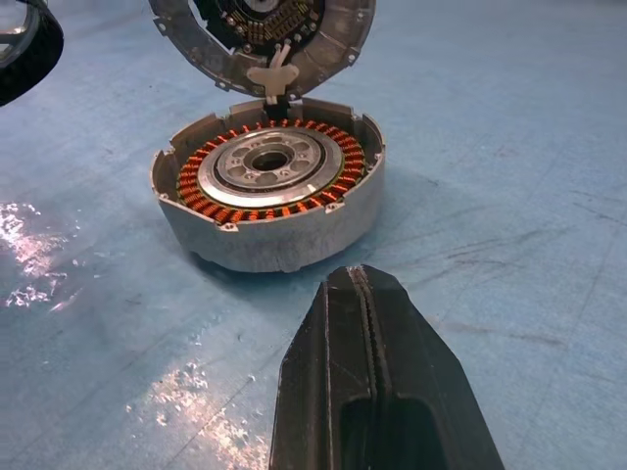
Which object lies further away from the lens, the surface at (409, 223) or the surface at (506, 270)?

The surface at (409, 223).

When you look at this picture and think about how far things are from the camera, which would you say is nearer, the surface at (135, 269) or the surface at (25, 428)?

The surface at (25, 428).

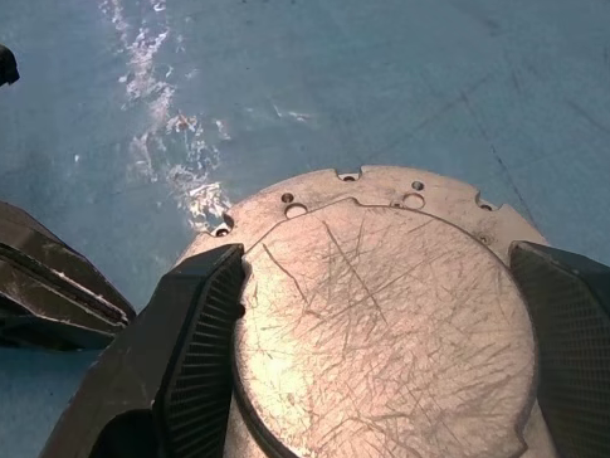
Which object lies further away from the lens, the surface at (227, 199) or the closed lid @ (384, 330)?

The surface at (227, 199).

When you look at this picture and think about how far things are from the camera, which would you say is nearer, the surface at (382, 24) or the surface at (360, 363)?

The surface at (360, 363).

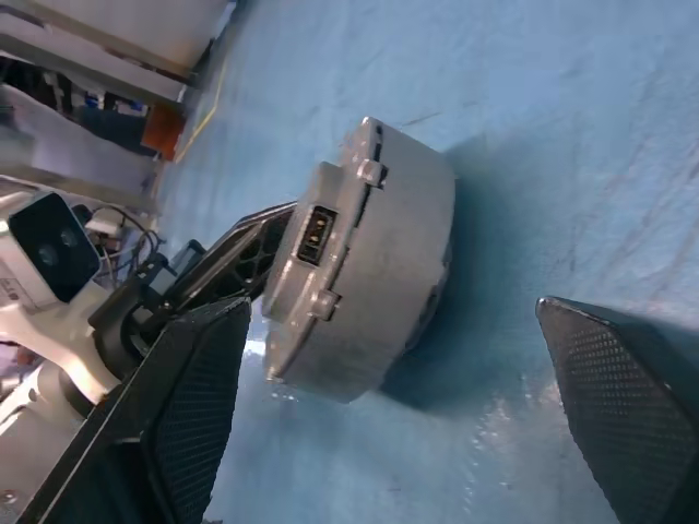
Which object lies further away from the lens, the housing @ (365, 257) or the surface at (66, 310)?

The surface at (66, 310).

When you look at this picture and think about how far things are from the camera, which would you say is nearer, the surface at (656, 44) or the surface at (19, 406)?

The surface at (656, 44).

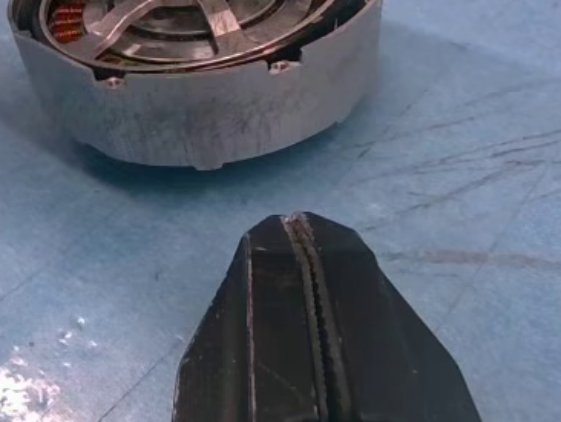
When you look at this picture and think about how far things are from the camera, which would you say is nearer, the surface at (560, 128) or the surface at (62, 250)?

The surface at (62, 250).

